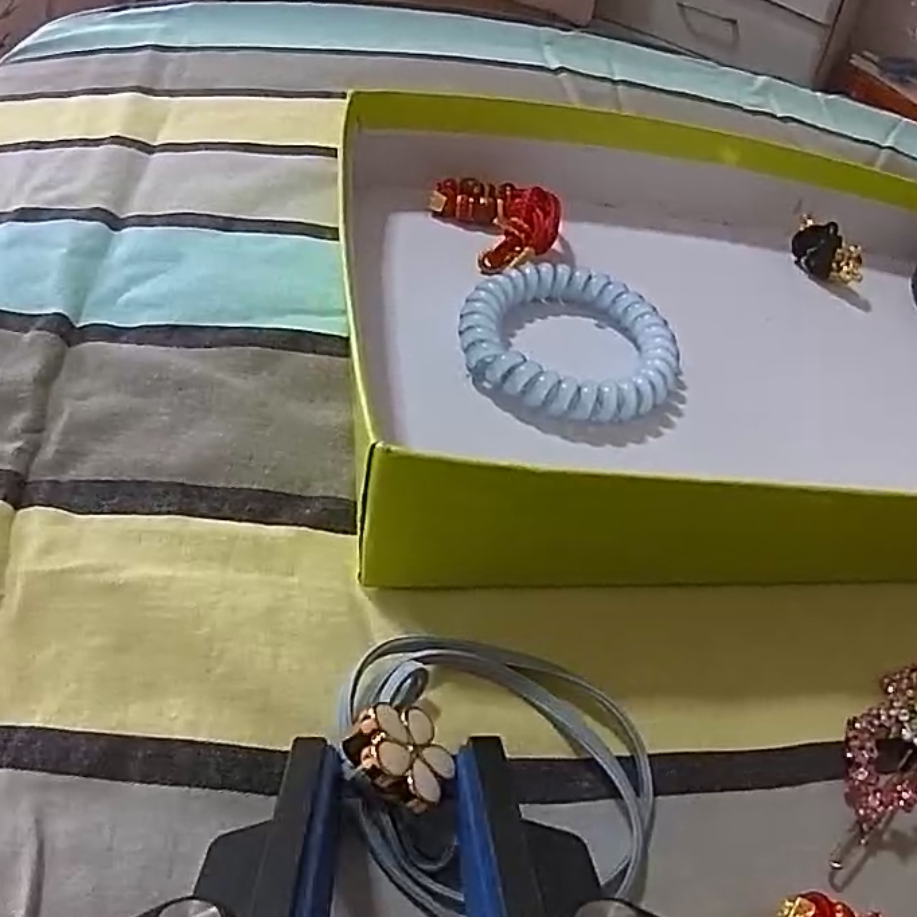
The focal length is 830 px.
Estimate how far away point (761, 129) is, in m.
0.32
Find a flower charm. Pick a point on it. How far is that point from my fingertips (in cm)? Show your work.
Where the fingertips would meet: pixel (401, 764), depth ≈ 13.1 cm
Flower charm: pixel (393, 750), depth ≈ 12.2 cm
Forward = object depth − fingertip depth = 12.2 − 13.1 = -0.9 cm
Right of the fingertips ≈ -0.1 cm
Down from the fingertips ≈ -0.4 cm
Total distance = √(forward² + right² + down²) = √((-0.9)² + (-0.1)² + (-0.4)²) = 1.0 cm
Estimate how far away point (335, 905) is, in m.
0.12
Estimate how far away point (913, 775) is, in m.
0.13
